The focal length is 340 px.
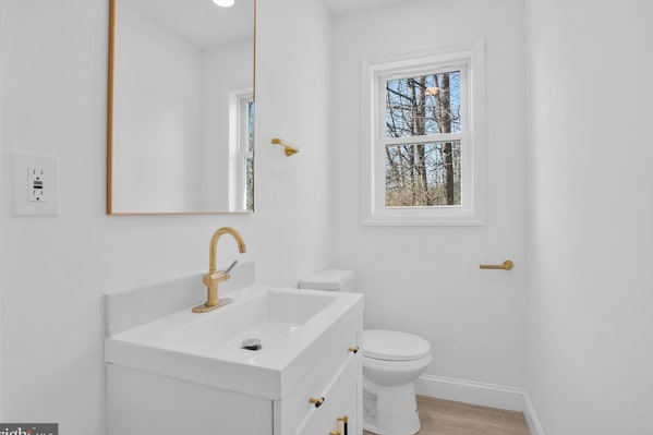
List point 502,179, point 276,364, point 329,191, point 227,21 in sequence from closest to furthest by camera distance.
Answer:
1. point 276,364
2. point 227,21
3. point 502,179
4. point 329,191

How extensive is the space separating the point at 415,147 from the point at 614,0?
148 centimetres

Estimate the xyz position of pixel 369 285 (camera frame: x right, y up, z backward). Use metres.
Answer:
(0.30, -0.47, -2.37)

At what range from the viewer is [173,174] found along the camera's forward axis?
1.12 metres

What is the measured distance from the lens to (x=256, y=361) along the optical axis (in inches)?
29.1

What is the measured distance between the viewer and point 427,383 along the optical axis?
219 cm

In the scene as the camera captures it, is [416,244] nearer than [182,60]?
No

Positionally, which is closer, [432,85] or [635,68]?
[635,68]

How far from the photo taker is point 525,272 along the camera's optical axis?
78.9 inches

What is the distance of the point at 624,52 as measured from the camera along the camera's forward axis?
35.7 inches

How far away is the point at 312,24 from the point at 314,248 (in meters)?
1.41

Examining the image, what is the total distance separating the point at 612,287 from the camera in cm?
97

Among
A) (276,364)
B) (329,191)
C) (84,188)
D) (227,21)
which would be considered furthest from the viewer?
(329,191)

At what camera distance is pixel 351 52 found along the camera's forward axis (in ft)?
7.98

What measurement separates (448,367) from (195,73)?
7.02 ft

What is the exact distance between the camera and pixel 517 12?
6.64ft

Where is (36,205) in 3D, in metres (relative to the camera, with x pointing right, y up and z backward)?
(-0.63, 0.03, -0.75)

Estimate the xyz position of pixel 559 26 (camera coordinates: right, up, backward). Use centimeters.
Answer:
(95, 78, -137)

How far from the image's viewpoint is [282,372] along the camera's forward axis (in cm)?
70

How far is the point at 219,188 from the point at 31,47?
26.7 inches

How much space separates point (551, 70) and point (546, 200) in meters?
0.58

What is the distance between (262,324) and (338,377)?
399 millimetres

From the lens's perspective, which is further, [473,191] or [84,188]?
[473,191]
